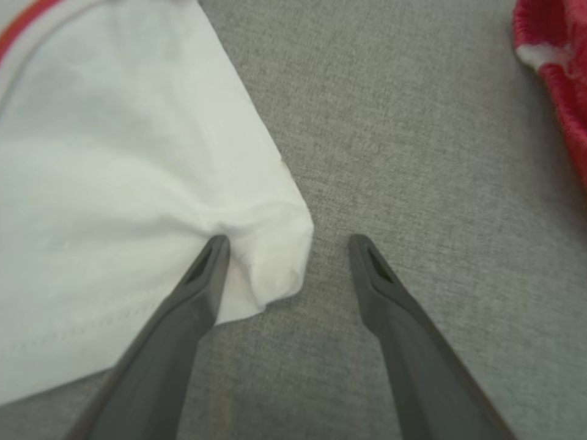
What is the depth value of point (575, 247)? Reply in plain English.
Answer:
The picture puts point (575, 247) at a depth of 11.2 centimeters.
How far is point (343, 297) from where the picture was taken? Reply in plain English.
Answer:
The distance between the lens and point (343, 297) is 9.6 centimeters.
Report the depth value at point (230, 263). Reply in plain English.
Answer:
The distance between the lens and point (230, 263) is 9.5 centimeters.
